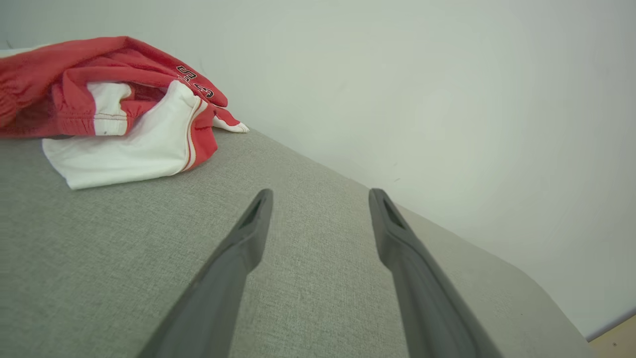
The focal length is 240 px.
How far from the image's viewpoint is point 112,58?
8.50 inches

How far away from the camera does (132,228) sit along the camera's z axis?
0.566ft

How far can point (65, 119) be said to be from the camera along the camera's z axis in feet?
0.575

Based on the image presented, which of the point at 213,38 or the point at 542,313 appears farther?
the point at 213,38

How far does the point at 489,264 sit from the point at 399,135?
1.073 ft

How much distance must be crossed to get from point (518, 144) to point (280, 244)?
2.211 feet

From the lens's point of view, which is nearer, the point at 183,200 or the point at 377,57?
the point at 183,200

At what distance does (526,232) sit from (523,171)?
22.1 centimetres

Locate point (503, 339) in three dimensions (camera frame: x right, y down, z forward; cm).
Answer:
(22.1, 19.9, 27.5)

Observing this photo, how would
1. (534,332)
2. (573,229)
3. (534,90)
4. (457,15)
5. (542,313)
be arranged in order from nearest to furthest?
(534,332)
(542,313)
(457,15)
(534,90)
(573,229)

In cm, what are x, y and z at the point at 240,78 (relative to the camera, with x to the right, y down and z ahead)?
(-17.3, -21.1, 54.6)

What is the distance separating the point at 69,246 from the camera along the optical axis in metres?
0.146

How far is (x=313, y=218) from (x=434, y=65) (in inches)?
18.16

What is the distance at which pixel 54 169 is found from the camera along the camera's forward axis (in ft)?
0.589

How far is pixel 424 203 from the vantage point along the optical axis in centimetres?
67.6

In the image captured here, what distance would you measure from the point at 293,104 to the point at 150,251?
458 millimetres

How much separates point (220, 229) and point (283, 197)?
90 millimetres

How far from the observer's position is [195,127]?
9.46 inches

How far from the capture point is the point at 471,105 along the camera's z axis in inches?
22.12

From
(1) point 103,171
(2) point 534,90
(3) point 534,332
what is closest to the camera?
(1) point 103,171

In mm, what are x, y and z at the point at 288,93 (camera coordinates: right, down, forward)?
(-65, -180, 557)

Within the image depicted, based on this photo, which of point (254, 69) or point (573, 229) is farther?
point (573, 229)

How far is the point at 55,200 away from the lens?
6.38 inches
